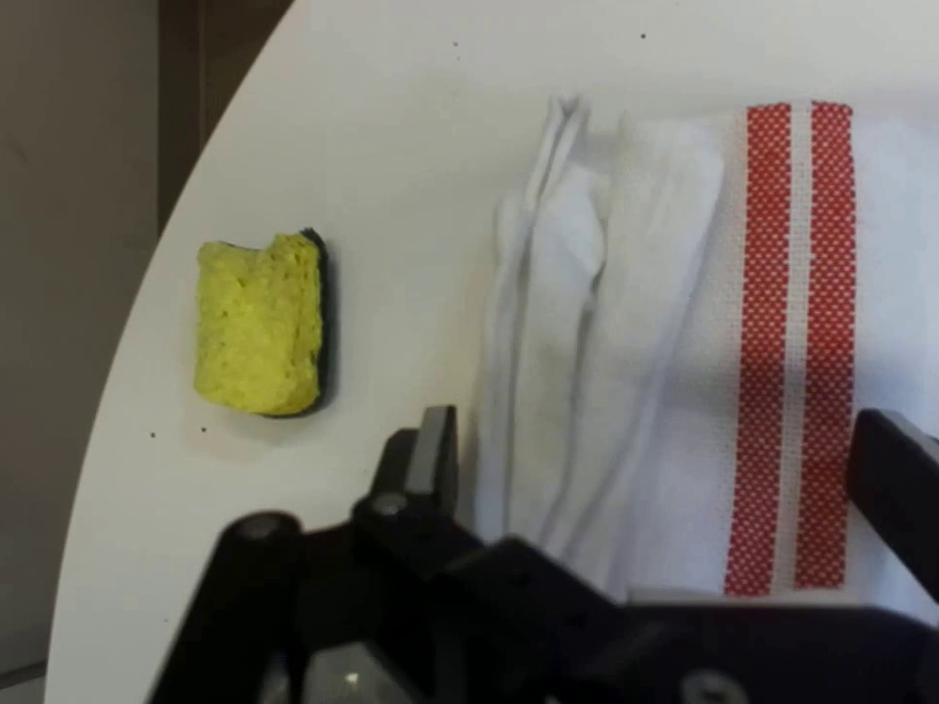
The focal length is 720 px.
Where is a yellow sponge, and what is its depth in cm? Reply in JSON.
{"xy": [259, 328], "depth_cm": 27.5}
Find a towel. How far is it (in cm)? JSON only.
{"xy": [799, 293], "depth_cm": 17.5}
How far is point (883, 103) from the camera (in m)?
0.208
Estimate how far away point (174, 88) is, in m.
1.447
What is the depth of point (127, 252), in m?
1.322
